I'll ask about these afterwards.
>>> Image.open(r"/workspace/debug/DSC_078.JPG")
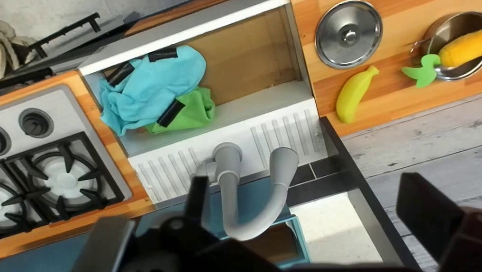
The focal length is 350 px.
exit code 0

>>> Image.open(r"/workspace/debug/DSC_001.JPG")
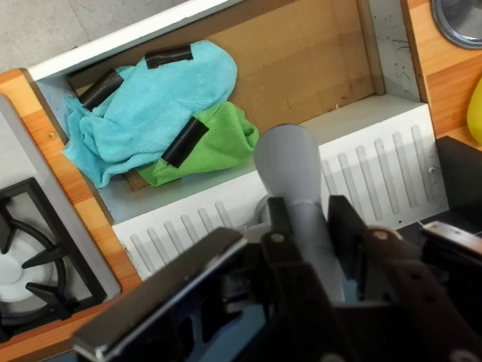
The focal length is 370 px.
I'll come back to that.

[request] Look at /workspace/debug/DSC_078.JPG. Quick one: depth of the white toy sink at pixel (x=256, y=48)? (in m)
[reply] 0.604 m
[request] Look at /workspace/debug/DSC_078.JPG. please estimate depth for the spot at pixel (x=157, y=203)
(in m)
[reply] 0.630 m
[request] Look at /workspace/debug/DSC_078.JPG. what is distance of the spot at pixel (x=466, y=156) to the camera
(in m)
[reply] 0.453 m
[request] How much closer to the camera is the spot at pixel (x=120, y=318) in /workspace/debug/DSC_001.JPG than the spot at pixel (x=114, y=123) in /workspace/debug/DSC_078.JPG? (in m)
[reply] 0.480 m
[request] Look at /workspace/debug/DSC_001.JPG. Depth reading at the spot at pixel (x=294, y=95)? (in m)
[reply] 0.430 m
